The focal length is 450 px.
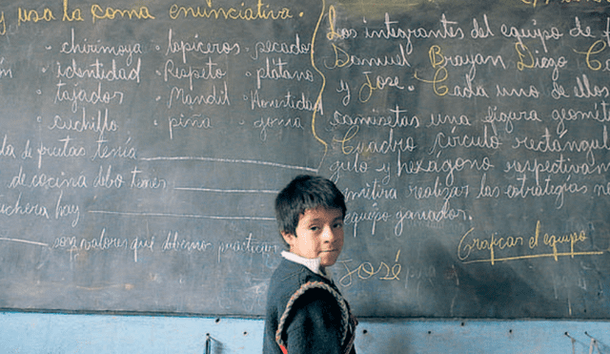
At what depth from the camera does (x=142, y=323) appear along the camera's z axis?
6.87 ft

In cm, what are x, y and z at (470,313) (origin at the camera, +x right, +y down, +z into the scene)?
(76, 62, 204)

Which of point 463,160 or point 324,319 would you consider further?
point 463,160

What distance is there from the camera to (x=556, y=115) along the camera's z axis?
2082 millimetres

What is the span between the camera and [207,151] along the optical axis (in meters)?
2.13

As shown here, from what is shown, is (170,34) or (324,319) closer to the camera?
(324,319)

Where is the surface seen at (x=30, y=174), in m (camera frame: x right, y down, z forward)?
(-1.32, -0.01, 2.15)

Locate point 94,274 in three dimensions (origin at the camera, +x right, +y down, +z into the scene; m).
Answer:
(-0.99, 0.46, 2.11)

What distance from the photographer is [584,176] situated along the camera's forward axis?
206 centimetres

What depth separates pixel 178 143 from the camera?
7.00 feet

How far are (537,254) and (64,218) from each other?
7.28 feet

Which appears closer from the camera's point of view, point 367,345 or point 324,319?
point 324,319

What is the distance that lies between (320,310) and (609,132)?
168 cm

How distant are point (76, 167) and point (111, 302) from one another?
2.18ft

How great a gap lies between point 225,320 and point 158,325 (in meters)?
0.31

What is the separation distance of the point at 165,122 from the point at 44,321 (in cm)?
110

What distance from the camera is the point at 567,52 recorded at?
209 cm

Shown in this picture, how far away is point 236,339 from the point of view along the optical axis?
208 centimetres

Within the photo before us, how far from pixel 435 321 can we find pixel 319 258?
93 cm

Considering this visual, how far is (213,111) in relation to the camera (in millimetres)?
2143

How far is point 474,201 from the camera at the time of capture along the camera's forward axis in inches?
81.5
